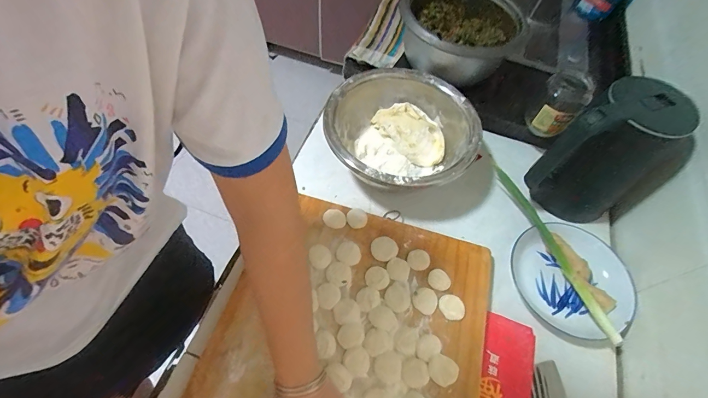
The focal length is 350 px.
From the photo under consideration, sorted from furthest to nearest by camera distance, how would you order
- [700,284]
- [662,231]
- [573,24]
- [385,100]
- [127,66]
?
[573,24] > [385,100] > [662,231] > [700,284] > [127,66]

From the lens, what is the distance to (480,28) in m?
0.766

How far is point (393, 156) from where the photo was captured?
0.692m

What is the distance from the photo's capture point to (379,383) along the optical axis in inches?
18.32

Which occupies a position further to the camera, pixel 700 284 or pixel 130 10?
pixel 700 284

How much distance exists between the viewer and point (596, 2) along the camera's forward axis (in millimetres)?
907

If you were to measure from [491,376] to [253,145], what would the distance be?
46.0 cm

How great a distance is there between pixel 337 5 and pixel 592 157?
1.372 metres

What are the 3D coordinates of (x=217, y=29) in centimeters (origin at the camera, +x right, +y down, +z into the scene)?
(-8.5, -10.7, 21.9)

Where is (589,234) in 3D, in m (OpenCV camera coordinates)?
(0.410, 0.062, 0.609)

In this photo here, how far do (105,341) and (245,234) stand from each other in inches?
15.10

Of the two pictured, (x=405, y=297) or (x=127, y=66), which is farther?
(x=405, y=297)

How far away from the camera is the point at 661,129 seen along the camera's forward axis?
46.5 centimetres

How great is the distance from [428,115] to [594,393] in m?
0.541

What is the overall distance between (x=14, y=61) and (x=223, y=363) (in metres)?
0.413

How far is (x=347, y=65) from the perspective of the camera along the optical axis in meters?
0.783

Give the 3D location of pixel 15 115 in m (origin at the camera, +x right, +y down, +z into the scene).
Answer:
(-0.171, -0.042, 0.177)

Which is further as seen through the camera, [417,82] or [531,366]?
[417,82]

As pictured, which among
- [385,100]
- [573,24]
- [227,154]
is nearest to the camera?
[227,154]

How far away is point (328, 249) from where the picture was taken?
56.0cm

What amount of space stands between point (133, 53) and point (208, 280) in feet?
1.715

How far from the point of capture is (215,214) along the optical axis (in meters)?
1.368

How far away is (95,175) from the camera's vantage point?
237 mm
